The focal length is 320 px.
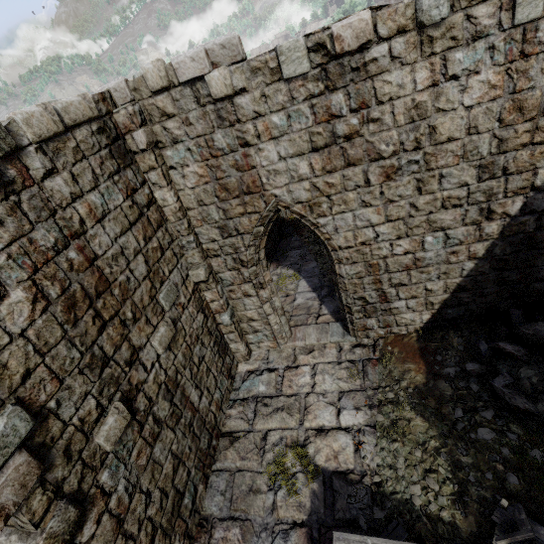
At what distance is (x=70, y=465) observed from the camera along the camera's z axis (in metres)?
4.01

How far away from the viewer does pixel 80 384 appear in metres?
4.34

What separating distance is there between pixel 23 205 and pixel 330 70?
470 centimetres

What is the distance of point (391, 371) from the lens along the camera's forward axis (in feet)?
23.6

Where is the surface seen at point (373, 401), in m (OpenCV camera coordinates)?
(2.20, 2.79, 6.75)

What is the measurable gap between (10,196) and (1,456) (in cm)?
289

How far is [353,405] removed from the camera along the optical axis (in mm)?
6860

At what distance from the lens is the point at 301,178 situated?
5964 mm

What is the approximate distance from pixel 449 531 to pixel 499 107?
6.50 meters

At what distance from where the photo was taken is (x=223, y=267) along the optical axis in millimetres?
7480

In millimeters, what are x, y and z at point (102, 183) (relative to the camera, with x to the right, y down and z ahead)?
(-2717, -1429, 5197)

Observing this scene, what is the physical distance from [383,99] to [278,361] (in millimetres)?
6375

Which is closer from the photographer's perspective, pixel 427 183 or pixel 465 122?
pixel 465 122

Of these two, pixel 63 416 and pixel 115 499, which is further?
pixel 115 499

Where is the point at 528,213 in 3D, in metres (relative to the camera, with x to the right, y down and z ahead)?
(4.66, -1.05, 5.69)

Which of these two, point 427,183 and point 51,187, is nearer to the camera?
point 51,187

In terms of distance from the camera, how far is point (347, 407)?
22.5ft

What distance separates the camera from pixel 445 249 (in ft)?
20.9

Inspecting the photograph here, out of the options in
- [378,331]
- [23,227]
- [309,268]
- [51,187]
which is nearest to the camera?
[23,227]

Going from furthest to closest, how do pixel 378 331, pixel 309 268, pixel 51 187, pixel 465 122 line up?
pixel 309 268
pixel 378 331
pixel 465 122
pixel 51 187

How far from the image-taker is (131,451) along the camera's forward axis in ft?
16.1

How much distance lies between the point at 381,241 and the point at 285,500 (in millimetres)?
5311

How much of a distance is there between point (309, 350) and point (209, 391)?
2764 mm
